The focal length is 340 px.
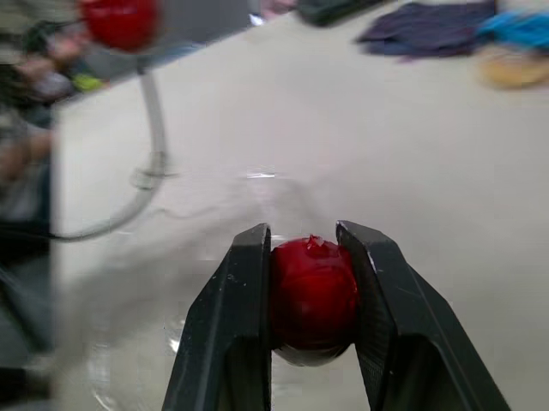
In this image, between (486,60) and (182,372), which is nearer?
(182,372)

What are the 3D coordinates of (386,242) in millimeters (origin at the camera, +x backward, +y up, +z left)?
(-76, -8, -25)

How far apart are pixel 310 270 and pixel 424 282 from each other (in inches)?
0.90

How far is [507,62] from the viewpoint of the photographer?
0.367 m

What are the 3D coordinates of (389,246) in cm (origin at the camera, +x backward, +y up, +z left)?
(-7.5, -0.9, -2.6)

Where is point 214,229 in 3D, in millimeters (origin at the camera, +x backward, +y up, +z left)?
(-335, -23, 60)

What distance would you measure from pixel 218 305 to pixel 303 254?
24 mm

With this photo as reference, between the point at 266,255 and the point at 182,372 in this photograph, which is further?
the point at 266,255

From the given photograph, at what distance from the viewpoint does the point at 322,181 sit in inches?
13.60

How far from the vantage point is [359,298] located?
73 millimetres

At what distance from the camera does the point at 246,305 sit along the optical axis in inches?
2.44

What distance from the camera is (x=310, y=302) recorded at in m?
0.070

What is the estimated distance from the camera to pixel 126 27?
0.391 ft

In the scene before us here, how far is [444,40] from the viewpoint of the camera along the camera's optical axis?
458mm

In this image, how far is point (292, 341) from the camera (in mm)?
72

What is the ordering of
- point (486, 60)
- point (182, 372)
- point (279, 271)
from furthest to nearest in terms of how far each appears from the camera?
point (486, 60), point (279, 271), point (182, 372)

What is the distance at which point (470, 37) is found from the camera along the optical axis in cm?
44.9

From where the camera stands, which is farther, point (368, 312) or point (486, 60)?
point (486, 60)

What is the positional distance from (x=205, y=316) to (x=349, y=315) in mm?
30

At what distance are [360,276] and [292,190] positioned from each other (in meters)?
0.275

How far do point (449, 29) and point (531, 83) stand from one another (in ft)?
0.510

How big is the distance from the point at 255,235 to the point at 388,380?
0.140ft

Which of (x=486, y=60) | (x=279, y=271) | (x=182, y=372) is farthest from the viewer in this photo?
(x=486, y=60)
